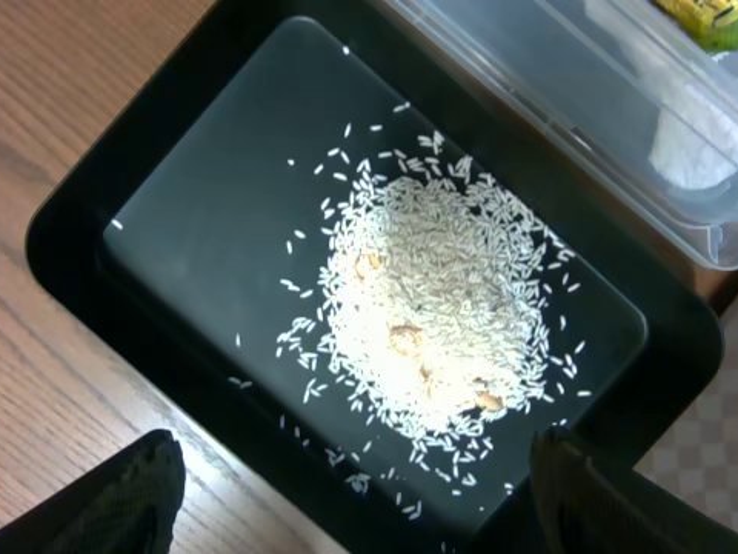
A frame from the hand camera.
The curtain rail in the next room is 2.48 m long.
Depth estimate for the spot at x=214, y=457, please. 254 mm.
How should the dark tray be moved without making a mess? Keep it level and move it slowly so the loose grains don't slide or spill out.
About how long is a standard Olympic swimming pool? An Olympic swimming pool is 50 metres long.
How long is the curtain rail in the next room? 2.48 m
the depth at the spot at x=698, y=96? 164 mm.
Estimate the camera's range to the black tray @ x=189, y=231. 250 mm.
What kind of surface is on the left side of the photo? It is a brown surface with a wood-grain look.
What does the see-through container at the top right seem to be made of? Clear plastic
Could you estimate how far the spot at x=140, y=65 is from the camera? 250 mm.
